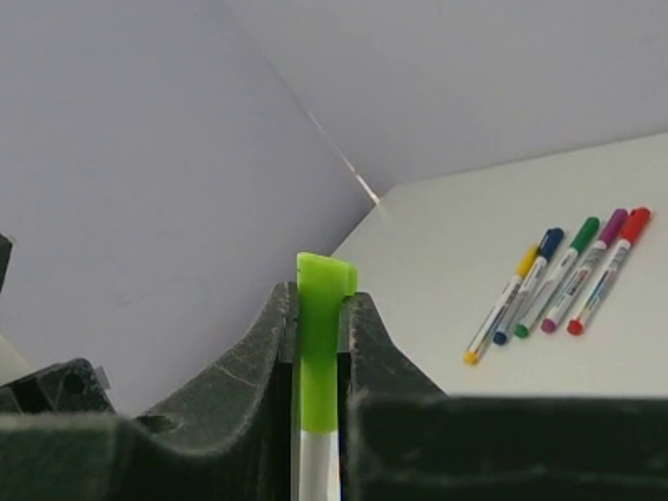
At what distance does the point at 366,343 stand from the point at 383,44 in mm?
733

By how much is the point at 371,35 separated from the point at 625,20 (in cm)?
30.9

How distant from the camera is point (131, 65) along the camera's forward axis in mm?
843

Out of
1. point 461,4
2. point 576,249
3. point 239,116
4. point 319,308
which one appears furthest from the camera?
point 239,116

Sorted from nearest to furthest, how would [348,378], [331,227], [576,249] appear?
[348,378] → [576,249] → [331,227]

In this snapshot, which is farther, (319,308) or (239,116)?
(239,116)

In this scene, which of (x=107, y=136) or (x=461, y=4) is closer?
(x=461, y=4)

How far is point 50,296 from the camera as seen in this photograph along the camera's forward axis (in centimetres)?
77.7

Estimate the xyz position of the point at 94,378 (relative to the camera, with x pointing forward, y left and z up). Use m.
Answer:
(0.231, 0.083, -0.044)

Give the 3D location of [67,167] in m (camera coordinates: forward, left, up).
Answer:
(0.793, 0.319, 0.100)

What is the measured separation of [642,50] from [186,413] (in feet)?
2.064

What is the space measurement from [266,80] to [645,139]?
53.1cm

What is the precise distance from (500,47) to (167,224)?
1.530 feet

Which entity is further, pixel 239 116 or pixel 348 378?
pixel 239 116

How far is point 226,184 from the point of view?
909mm

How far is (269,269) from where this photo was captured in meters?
0.940

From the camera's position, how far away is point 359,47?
2.688 feet

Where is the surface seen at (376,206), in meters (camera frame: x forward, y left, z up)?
(0.968, -0.063, 0.066)

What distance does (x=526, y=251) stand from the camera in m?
0.623

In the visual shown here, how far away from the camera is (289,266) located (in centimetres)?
95.9

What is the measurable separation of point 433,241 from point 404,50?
0.231 metres

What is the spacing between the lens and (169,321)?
0.855 meters

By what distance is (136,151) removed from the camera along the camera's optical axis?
84.1 centimetres
